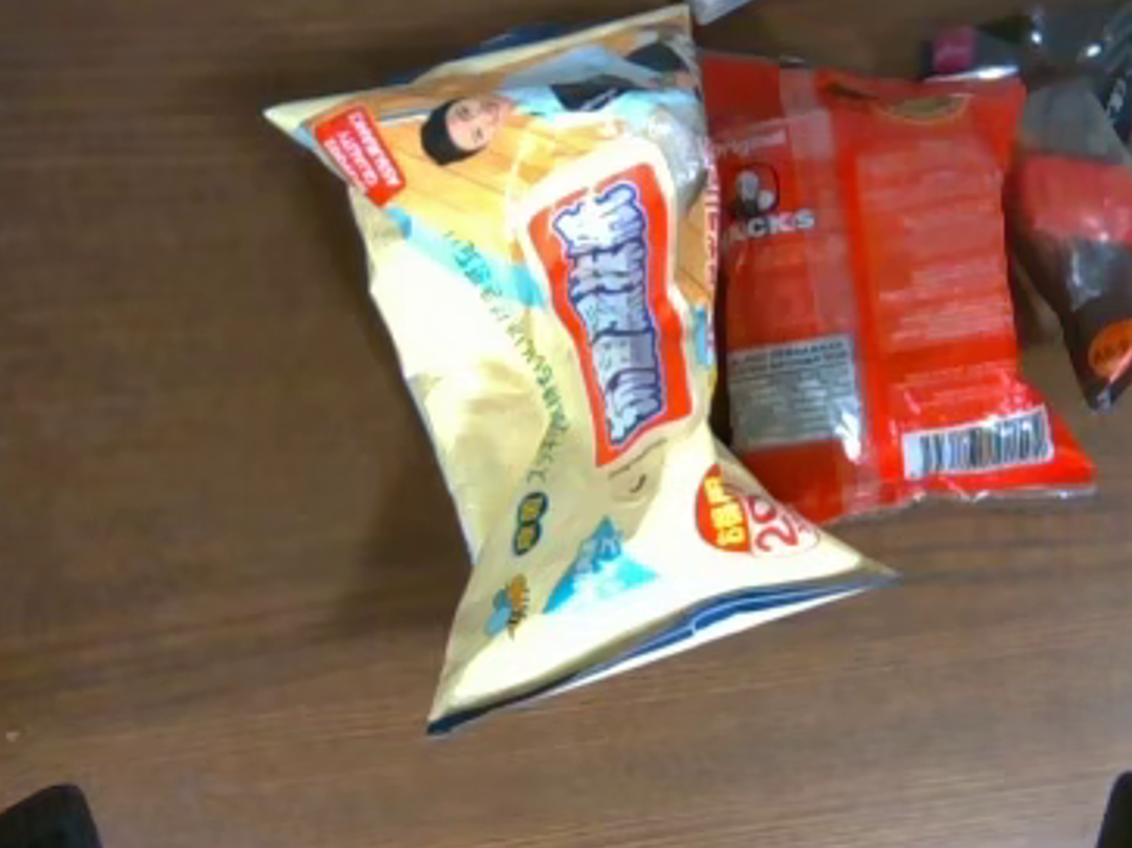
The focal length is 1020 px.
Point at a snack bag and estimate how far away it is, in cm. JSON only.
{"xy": [519, 163], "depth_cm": 28.4}
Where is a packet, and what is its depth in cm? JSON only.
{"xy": [1108, 257], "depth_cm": 32.9}
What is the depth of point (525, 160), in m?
0.284
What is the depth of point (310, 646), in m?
0.318
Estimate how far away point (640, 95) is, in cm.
28.6
